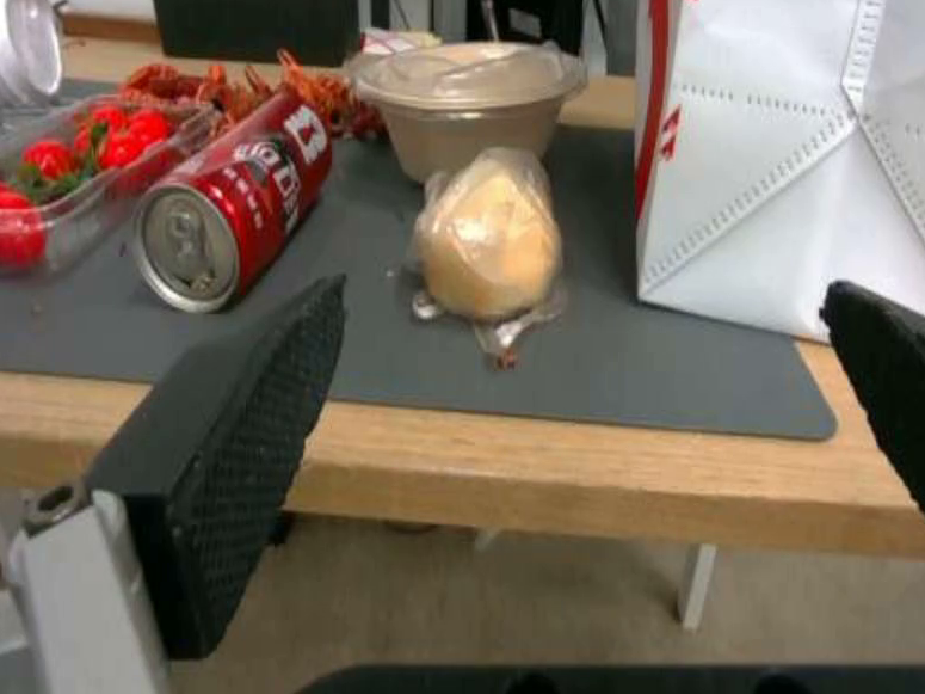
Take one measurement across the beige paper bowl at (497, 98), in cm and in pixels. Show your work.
True size: about 16.2 cm
Edge pixels: (386, 122), (586, 80)
Apparent size = sqrt((586 - 386)^2 + (122 - 80)^2) = 204 px
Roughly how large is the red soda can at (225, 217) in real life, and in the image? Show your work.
True size: about 13.9 cm
Edge pixels: (147, 280), (327, 135)
Apparent size = sqrt((327 - 147)^2 + (280 - 135)^2) = 231 px
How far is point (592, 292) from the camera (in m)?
0.340
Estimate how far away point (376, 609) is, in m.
1.012
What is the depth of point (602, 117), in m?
0.642
